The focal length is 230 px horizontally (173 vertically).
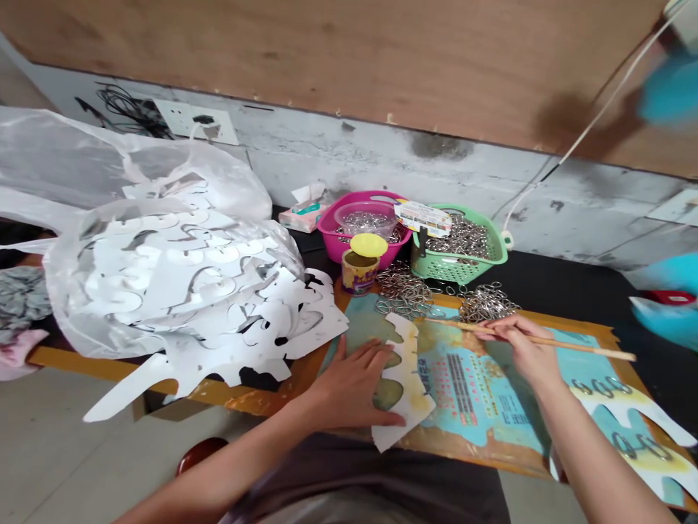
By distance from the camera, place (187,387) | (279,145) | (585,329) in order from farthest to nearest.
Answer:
(279,145) → (585,329) → (187,387)

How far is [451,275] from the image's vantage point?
1.520 ft

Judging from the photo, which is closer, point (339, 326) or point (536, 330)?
point (536, 330)

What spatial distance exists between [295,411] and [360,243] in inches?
12.29

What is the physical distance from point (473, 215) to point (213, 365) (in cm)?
66.2

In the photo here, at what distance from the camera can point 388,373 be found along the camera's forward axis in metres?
0.342

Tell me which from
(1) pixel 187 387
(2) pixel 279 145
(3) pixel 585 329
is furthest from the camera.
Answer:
(2) pixel 279 145

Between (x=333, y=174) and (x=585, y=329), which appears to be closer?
(x=585, y=329)

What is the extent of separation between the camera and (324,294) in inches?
17.32

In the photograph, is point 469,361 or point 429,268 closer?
point 469,361

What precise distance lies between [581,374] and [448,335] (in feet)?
0.807

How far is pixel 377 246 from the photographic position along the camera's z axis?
396 millimetres

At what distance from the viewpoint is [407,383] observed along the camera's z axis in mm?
327

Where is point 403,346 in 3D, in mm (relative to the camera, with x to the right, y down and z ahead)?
(93, 191, 373)

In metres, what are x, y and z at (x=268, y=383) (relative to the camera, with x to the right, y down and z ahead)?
(-0.110, 0.225, 0.332)

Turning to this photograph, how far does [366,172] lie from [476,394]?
63.0 cm

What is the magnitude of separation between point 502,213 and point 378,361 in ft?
1.763

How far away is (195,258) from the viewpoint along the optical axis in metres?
0.333

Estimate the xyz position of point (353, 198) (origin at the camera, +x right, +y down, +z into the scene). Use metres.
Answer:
(0.013, -0.212, 0.578)

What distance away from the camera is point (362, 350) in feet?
1.129

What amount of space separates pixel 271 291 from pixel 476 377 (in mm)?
381

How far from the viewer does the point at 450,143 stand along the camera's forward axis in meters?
0.451

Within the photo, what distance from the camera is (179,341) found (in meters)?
0.336
